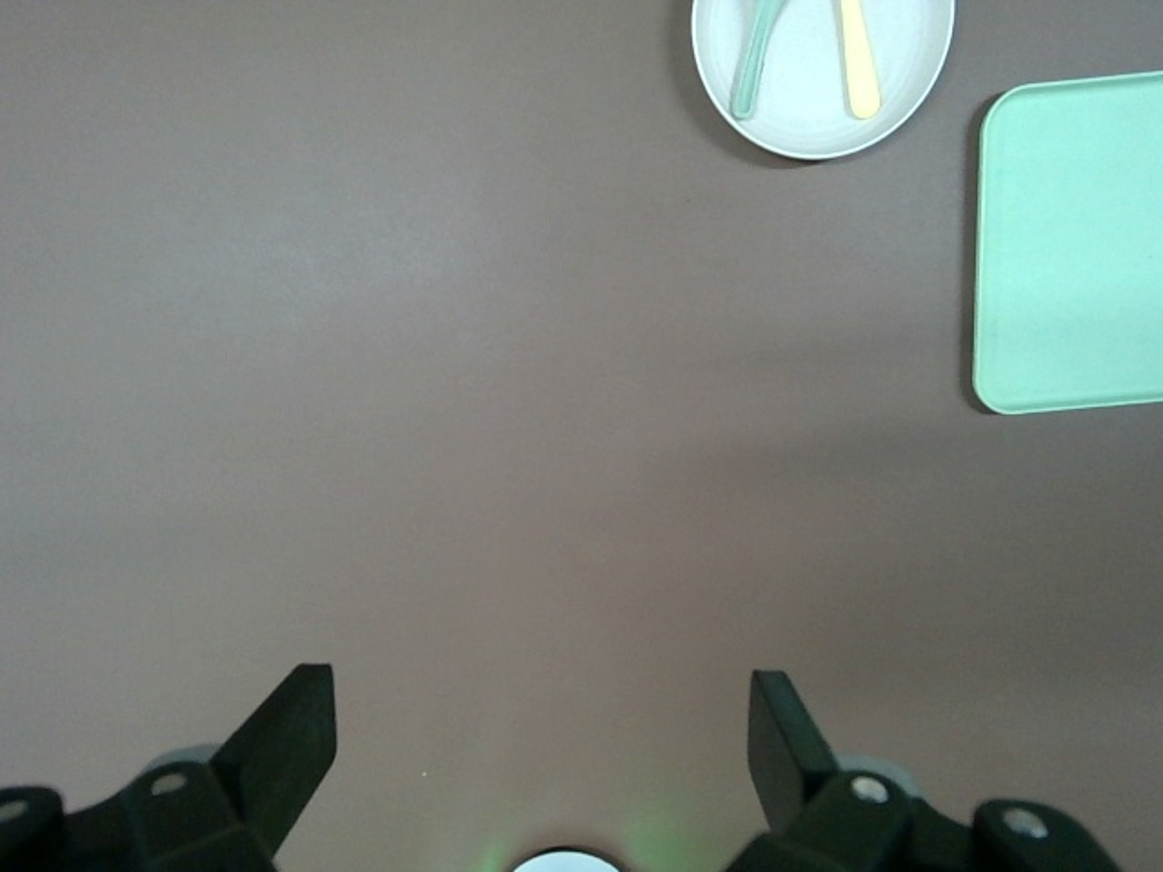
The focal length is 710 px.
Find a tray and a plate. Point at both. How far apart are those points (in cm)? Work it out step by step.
Tray: at (1073, 238), depth ~ 58.3 cm
Plate: at (800, 93), depth ~ 56.1 cm
Difference across the image ~ 25.9 cm
Depth difference = 58.3 - 56.1 = 2.2 cm
Straight-line distance = sqrt(difference across the image**2 + depth difference**2) = sqrt(25.9**2 + 2.2**2) = 26.0 cm
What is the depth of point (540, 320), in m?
0.60
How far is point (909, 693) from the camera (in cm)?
67.2
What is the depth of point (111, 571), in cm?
65.0
